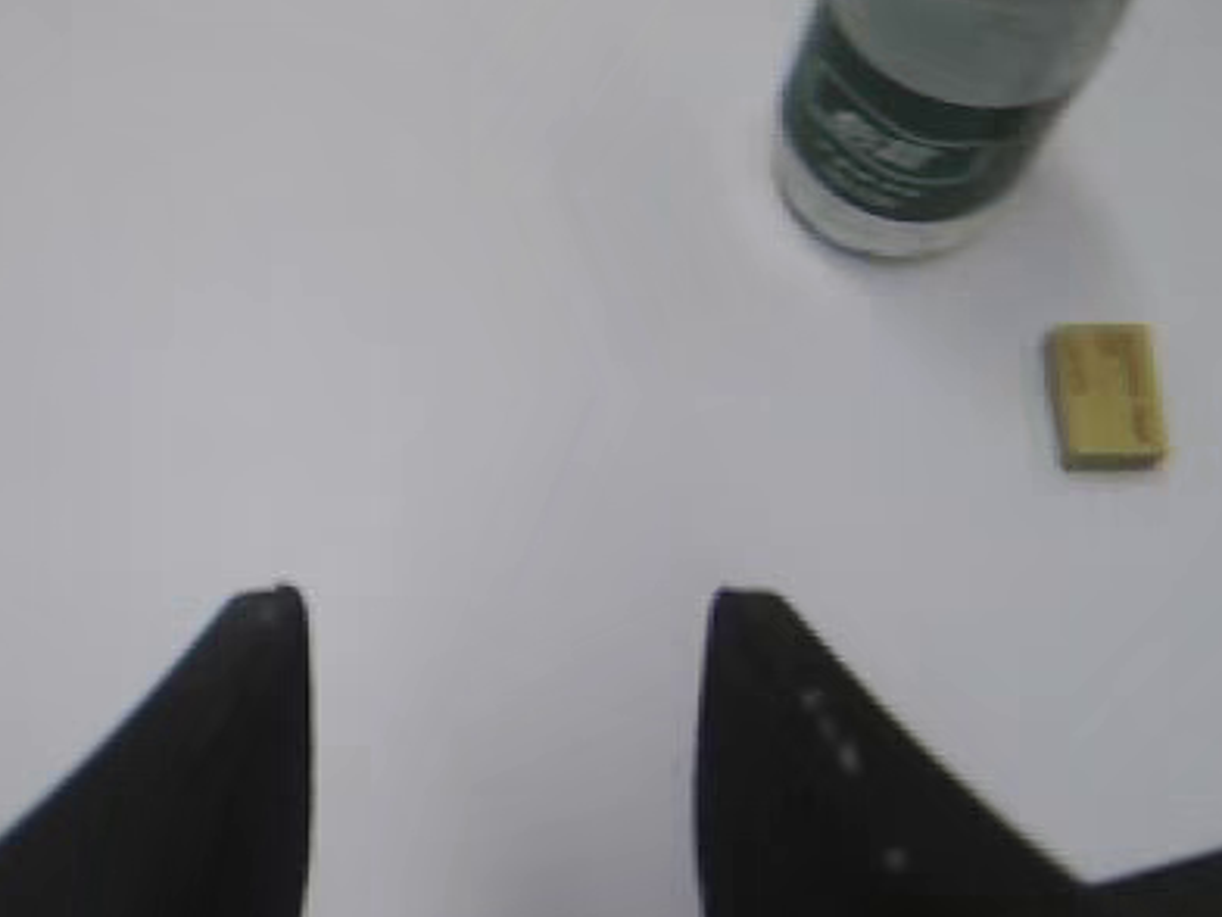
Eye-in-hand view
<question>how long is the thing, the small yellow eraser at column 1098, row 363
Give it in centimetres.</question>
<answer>3.1</answer>
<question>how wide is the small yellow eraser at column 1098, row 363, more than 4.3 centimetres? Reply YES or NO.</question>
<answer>NO</answer>
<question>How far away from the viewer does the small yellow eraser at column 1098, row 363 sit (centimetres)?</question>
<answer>33.4</answer>
